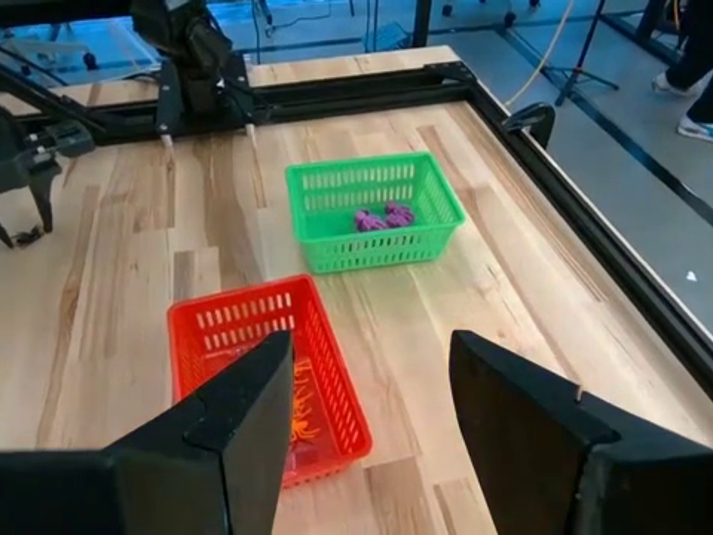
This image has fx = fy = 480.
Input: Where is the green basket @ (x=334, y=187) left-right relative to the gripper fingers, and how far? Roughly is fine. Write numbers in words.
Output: Left: ten millimetres
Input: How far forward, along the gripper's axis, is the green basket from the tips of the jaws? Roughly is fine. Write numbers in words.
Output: Four hundred five millimetres
